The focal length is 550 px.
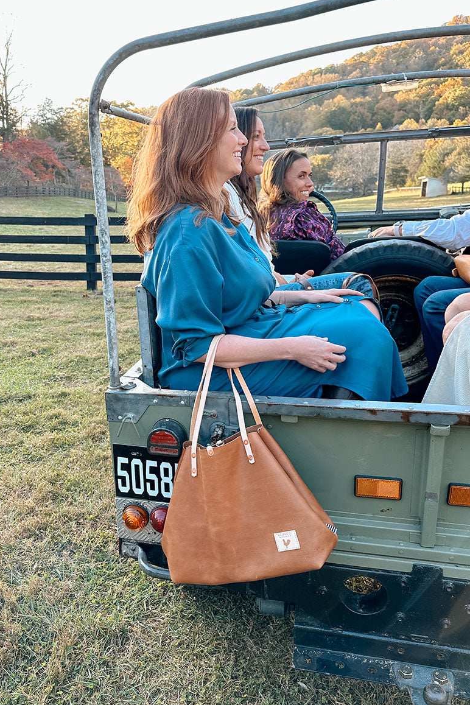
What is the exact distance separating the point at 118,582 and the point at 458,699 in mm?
1500

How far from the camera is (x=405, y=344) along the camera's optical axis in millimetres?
3324

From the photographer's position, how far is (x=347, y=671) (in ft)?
5.67

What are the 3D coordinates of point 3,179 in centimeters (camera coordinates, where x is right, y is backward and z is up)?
(-1441, -3430, 1074)

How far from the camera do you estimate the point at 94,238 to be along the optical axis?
1041 cm

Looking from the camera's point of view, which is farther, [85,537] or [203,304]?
[85,537]

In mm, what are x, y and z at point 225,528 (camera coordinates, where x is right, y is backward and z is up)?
(-27, -1595, -510)

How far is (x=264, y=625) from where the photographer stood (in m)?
2.31

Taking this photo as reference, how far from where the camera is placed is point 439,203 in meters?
5.00

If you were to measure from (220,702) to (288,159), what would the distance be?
121 inches

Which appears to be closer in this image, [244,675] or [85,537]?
[244,675]

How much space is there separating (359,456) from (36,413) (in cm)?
347

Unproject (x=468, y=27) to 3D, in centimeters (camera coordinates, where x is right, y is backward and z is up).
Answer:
(90, -211, 125)

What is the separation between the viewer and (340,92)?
17.5 ft

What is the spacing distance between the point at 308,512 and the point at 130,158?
28.7 m

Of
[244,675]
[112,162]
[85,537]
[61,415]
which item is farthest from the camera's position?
[112,162]

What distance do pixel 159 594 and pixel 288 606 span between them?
0.74 metres

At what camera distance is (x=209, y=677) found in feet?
6.75

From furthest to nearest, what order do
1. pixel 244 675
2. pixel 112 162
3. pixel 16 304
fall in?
pixel 112 162, pixel 16 304, pixel 244 675

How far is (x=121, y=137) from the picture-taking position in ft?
73.4

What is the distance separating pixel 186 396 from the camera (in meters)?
1.82

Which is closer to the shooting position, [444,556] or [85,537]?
[444,556]

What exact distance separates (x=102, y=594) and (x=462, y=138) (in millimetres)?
4334
